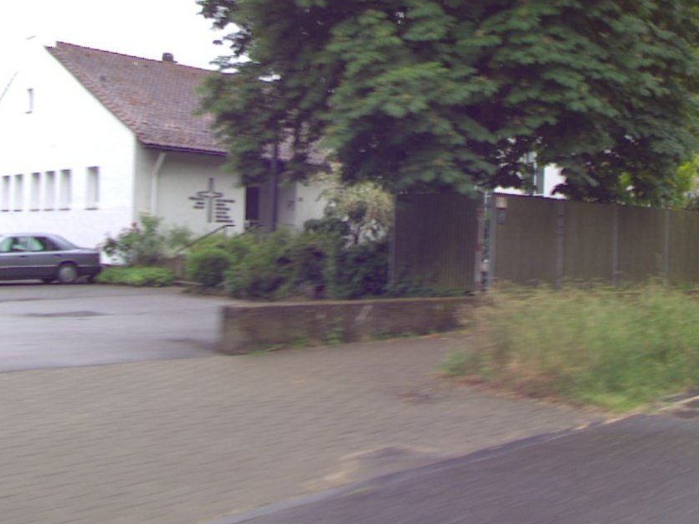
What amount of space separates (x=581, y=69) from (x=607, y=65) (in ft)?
1.38

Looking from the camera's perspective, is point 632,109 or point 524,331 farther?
point 632,109

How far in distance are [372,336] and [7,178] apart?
25.1 metres

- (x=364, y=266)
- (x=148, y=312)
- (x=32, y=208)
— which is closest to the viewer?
(x=148, y=312)

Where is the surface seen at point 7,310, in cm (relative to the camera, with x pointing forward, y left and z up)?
(1445, 610, -84)

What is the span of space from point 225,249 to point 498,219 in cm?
1061

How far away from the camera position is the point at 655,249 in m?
17.5

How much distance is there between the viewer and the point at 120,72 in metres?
29.2

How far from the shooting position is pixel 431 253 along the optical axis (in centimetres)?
1464

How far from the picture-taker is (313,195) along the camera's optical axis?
29.0 meters

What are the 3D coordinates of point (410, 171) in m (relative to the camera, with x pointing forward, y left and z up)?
(12.59, -0.90, 1.32)

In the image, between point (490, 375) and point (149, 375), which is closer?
point (149, 375)

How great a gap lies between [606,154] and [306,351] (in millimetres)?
10120

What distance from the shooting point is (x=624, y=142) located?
1703 centimetres

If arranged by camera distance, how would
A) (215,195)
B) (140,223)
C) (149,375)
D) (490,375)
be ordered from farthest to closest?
(215,195) > (140,223) > (490,375) > (149,375)

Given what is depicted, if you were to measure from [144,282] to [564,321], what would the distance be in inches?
576

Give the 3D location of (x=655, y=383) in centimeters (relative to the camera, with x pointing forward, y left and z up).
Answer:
(848, -302, -116)

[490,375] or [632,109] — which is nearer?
[490,375]

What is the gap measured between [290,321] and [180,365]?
6.03ft

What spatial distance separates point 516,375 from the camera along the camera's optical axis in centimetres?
860

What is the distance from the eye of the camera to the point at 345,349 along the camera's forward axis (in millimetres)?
10166

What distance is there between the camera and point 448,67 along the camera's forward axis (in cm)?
1203

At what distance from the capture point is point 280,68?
14.5 m
